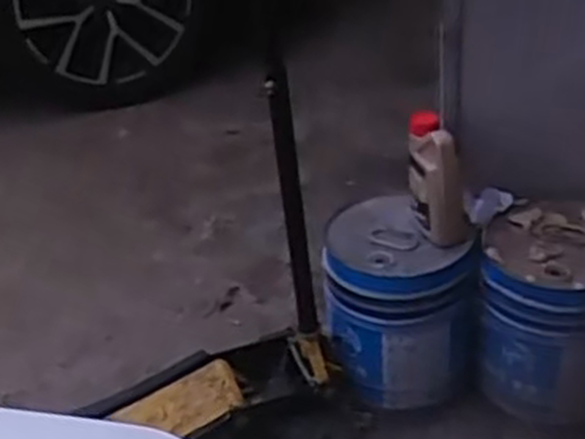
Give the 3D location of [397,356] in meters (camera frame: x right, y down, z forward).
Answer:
(0.188, 0.246, 1.627)

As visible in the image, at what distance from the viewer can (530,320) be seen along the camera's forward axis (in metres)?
1.529

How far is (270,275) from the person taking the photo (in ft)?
7.619

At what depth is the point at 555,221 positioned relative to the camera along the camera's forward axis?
1.648m

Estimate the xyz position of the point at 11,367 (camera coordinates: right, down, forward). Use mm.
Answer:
(-592, 314, 1932)

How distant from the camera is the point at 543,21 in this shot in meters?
1.534

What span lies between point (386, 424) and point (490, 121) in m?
0.576

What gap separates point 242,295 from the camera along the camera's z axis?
2.150m

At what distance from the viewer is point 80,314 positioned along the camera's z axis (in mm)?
2250

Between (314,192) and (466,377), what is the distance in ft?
3.240

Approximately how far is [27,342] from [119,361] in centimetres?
23.9

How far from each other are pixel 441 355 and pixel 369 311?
0.485 feet

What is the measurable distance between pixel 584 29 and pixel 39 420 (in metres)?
1.228

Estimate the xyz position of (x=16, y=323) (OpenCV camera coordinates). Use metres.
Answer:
(-0.670, 0.255, 2.228)

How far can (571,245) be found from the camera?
62.22 inches

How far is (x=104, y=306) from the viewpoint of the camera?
6.994ft

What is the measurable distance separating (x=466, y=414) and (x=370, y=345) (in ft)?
0.690

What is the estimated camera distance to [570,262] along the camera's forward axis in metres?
1.527
